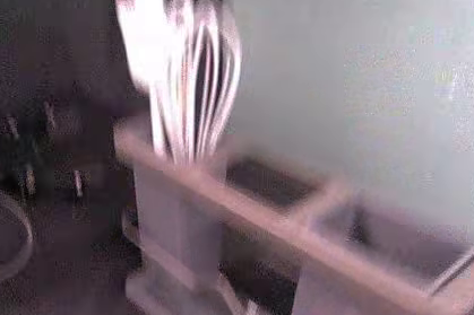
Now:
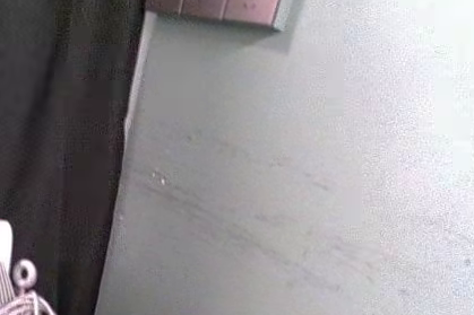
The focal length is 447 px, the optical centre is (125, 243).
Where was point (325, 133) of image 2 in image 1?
out of view
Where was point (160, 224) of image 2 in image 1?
[278, 22]
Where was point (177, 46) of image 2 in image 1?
out of view
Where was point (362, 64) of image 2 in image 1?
out of view
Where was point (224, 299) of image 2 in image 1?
[369, 85]
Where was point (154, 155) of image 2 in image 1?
out of view
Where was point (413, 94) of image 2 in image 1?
out of view
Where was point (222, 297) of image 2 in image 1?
[366, 83]
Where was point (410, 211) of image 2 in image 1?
out of view
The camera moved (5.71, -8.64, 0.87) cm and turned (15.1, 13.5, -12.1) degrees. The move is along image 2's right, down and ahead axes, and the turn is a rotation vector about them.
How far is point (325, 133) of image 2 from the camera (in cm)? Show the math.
Match in image 1: out of view, so can't triangulate
Depth by eye ≈ 64.9 cm
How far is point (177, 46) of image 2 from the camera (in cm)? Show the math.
Match in image 1: out of view, so can't triangulate
Depth by eye ≈ 80.5 cm
